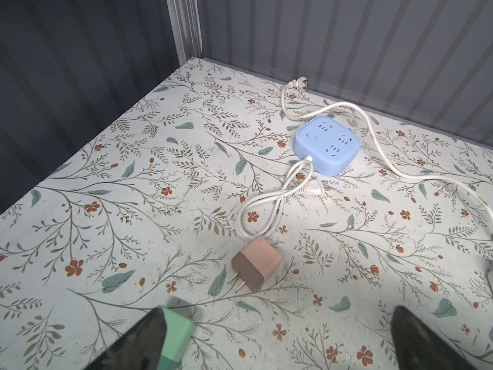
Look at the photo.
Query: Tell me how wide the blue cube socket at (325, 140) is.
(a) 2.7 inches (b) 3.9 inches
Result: b
